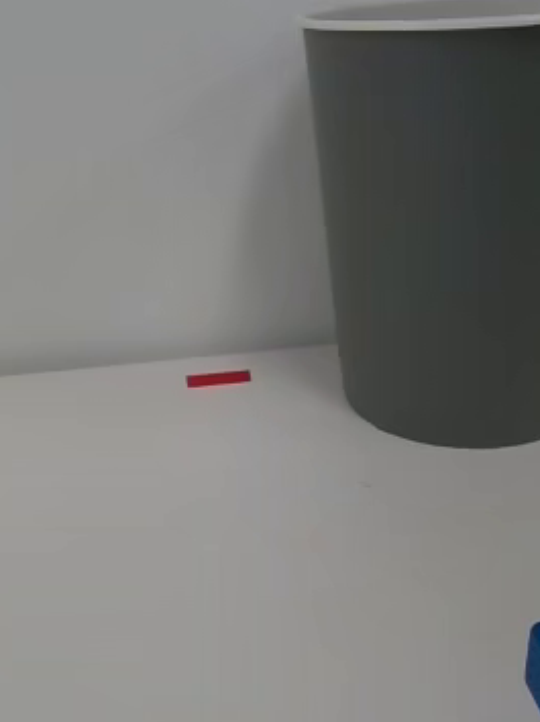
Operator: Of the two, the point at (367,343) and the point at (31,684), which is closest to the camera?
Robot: I'd say the point at (31,684).
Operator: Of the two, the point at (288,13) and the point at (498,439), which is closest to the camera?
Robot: I'd say the point at (498,439).
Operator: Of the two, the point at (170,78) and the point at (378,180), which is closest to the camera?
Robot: I'd say the point at (378,180).
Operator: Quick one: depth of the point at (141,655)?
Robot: Looks like 331 millimetres.
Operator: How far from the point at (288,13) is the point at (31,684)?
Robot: My estimate is 435 millimetres.
